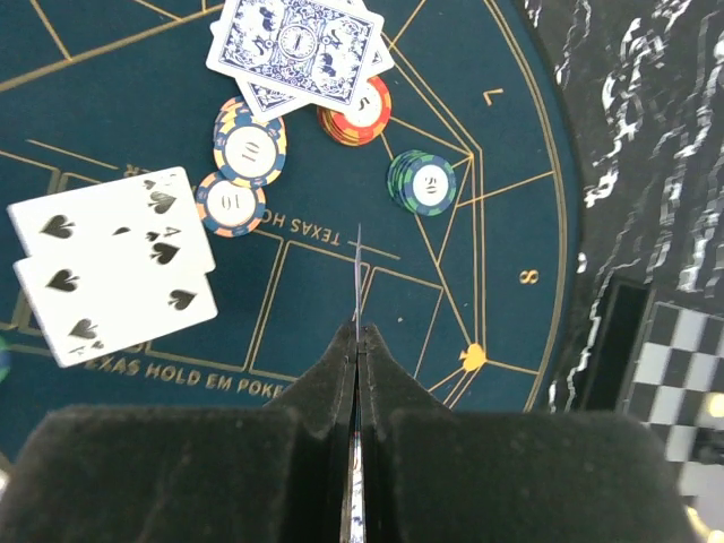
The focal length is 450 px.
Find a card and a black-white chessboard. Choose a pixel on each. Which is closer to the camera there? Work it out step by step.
Card: pixel (308, 50), depth ≈ 25.3 cm
Black-white chessboard: pixel (677, 370), depth ≈ 39.9 cm
Comparison: 25.3 < 39.9
Answer: card
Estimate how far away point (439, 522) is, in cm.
2.9
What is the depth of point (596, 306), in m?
0.401
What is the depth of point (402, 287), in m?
0.319
